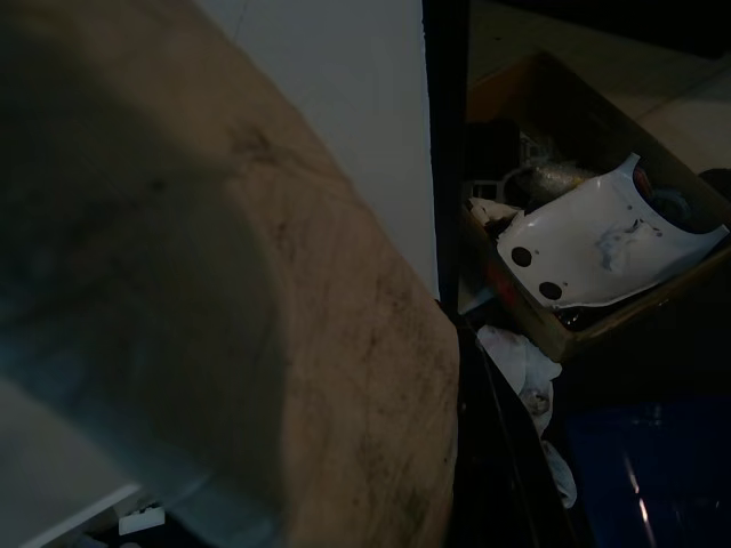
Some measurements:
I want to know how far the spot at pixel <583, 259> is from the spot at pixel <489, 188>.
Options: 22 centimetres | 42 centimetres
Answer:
22 centimetres
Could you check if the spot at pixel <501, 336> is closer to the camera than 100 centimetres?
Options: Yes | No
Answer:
Yes
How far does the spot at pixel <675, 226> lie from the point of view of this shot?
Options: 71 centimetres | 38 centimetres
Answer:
71 centimetres
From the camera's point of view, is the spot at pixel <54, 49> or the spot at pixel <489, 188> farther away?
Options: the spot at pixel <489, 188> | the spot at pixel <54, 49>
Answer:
the spot at pixel <489, 188>
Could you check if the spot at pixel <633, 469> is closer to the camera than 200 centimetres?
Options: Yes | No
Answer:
Yes
